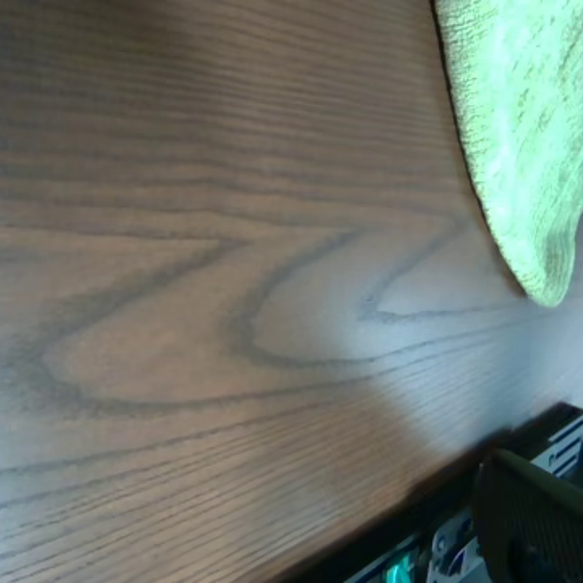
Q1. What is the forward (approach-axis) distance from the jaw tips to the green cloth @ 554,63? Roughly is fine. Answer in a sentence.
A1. The axial distance from the jaws to the green cloth @ 554,63 is 33cm.

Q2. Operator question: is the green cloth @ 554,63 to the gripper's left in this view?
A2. nope

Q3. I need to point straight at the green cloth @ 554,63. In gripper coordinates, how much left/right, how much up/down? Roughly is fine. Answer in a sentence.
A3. The in-plane displacement from the gripper axis to the green cloth @ 554,63 amounts to 23cm right and 6cm up.

